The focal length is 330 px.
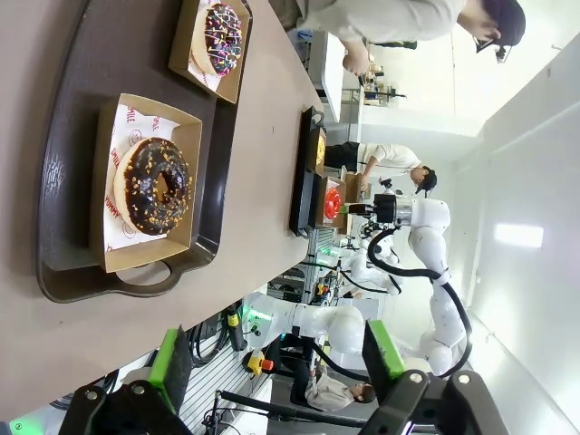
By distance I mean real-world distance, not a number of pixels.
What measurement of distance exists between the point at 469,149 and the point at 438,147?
0.479 metres

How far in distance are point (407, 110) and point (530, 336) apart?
3441mm

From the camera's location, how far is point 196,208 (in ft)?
1.412

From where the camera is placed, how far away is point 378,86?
4.470m

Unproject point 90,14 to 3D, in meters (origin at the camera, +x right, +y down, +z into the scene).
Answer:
(-0.164, -0.177, 0.202)

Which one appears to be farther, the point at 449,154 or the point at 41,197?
the point at 449,154

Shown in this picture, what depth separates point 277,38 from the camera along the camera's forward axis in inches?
26.04

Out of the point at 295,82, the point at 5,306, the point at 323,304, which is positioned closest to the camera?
the point at 5,306

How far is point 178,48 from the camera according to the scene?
300 mm

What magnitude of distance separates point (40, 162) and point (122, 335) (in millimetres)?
202

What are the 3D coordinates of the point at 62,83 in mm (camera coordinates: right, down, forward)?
(-171, -108, 197)

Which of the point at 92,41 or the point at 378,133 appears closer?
the point at 92,41

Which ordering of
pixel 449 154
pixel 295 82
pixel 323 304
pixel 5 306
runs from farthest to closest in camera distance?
pixel 449 154
pixel 323 304
pixel 295 82
pixel 5 306

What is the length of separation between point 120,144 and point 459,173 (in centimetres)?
495.8

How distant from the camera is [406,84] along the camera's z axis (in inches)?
168.89

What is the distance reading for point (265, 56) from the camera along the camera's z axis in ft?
2.013

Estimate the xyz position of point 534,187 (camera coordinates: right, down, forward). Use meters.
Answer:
(2.289, -0.339, 2.387)

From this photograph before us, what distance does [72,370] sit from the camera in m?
0.236

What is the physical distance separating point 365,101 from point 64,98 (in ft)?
16.159

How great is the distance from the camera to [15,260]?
182 millimetres

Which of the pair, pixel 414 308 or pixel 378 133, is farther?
pixel 378 133

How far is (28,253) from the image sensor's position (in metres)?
0.193

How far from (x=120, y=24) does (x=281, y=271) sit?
2.568 ft
